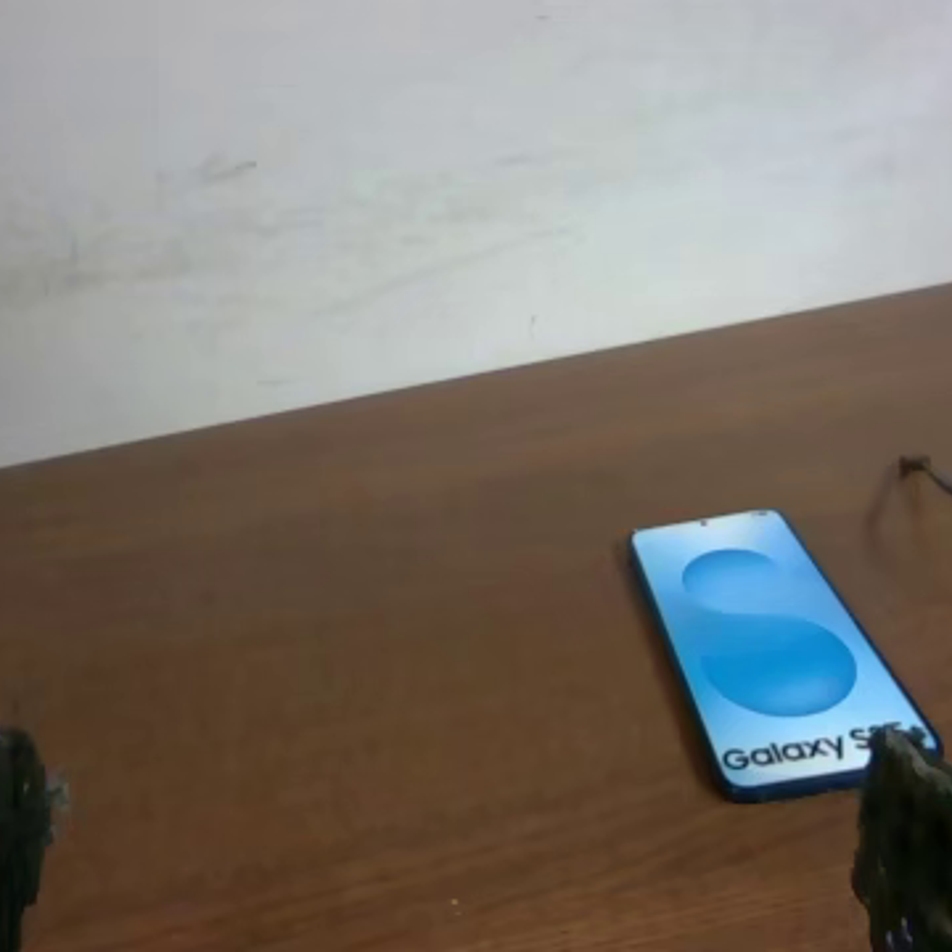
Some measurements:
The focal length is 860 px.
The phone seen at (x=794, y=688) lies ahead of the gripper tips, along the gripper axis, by 0.18 m.
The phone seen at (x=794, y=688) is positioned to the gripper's right.
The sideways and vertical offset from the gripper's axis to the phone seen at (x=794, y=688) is 0.12 m to the right and 0.14 m down.
